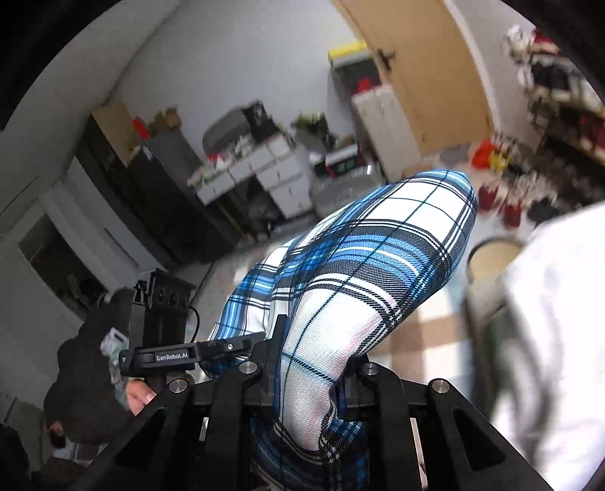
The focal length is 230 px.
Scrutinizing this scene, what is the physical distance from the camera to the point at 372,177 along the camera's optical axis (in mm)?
1258

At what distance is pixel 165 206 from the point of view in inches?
72.93

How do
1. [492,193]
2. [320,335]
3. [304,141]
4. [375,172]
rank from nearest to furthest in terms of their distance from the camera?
[320,335] < [492,193] < [375,172] < [304,141]

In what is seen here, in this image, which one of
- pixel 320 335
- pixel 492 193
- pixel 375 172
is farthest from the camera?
pixel 375 172

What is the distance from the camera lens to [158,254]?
2376mm

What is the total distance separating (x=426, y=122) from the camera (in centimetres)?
147.7

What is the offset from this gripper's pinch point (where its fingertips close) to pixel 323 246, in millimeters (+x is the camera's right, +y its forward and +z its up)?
(6, 3, 45)

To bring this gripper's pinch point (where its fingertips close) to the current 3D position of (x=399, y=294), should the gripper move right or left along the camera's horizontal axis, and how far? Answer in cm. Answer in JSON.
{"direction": "right", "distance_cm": 3.7}

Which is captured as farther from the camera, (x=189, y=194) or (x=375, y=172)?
(x=189, y=194)

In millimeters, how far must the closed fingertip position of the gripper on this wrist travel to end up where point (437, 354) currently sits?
318

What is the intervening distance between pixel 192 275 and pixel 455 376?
2.54 meters

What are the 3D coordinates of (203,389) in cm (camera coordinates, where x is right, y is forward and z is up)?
(-3.7, 6.6, -4.5)

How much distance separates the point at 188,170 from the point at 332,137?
1.31 meters

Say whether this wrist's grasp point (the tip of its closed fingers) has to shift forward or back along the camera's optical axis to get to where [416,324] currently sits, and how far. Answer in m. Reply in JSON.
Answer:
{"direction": "forward", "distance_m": 0.259}

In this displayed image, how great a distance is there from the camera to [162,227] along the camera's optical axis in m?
2.06

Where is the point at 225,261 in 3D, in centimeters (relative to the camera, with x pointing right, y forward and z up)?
(-81.4, 214.1, -0.4)

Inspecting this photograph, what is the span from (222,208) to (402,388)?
2.12 m

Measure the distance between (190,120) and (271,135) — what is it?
3.234 feet

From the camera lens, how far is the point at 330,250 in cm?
12.3

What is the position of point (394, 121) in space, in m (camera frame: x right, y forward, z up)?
(0.515, 1.165, 0.853)

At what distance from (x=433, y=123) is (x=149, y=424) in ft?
6.99

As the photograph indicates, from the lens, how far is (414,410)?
0.06 m

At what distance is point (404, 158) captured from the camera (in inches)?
51.96

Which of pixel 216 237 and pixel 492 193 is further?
pixel 216 237

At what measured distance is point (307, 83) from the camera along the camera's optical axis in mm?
1427

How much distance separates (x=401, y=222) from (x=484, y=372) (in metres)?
0.31

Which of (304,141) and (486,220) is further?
(304,141)
